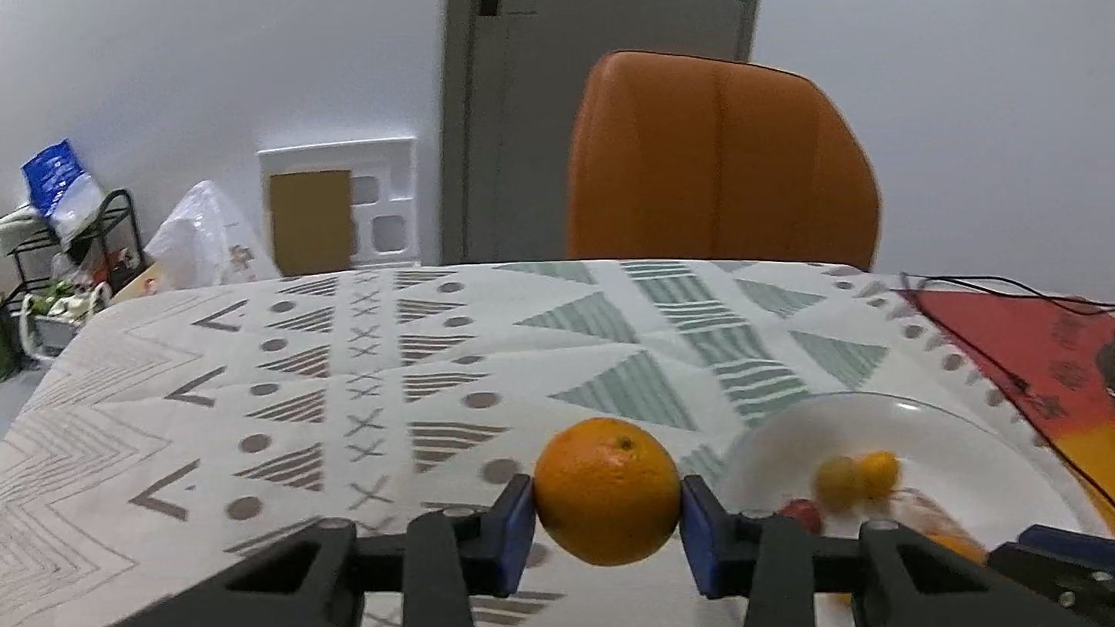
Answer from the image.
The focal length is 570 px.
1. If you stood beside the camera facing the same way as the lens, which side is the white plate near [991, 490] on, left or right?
right
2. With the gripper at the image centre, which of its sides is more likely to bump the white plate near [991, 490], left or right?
right
